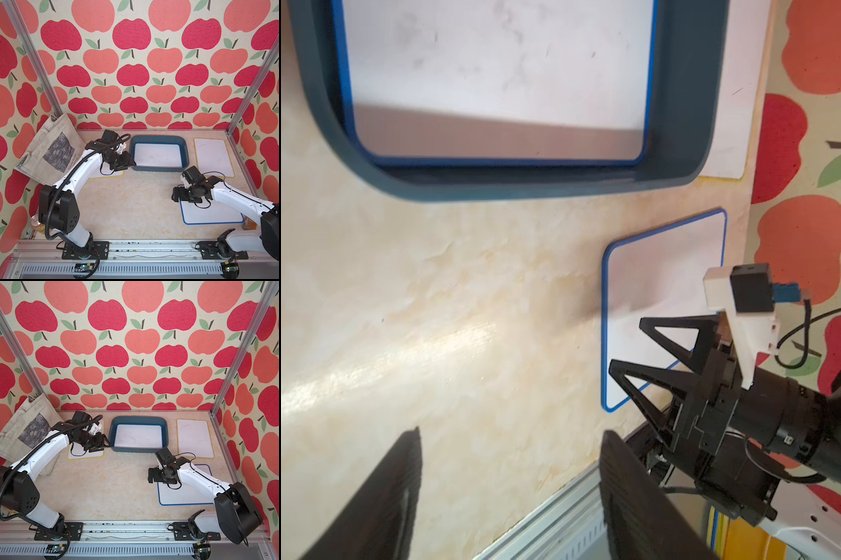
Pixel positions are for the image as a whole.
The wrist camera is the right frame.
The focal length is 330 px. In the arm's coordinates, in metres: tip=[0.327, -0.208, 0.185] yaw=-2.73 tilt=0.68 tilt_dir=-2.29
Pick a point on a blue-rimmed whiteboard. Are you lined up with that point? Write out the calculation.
Blue-rimmed whiteboard: pixel (494, 41)
Going straight down, the gripper lands at: (366, 294)
Offset right in the image ≈ 0.094 m
Offset up in the image ≈ 0.161 m
Image right, in the arm's axes = (cos(yaw), sin(yaw)) = (cos(-2.73), sin(-2.73)) = (-0.916, -0.400)
Image up, in the arm's axes = (-sin(yaw), cos(yaw)) = (0.400, -0.916)
Move = offset right × image right + offset up × image up = 0.094 × (-0.916, -0.400) + 0.161 × (0.400, -0.916) = (-0.022, -0.185) m
Target = tip + move = (0.327, -0.208) + (-0.022, -0.185) = (0.305, -0.393) m
Distance to move = √((-0.022)² + (-0.185)²) = 0.186 m
Lined up (within 0.02 m)? 0.186 ≥ 0.02, so no
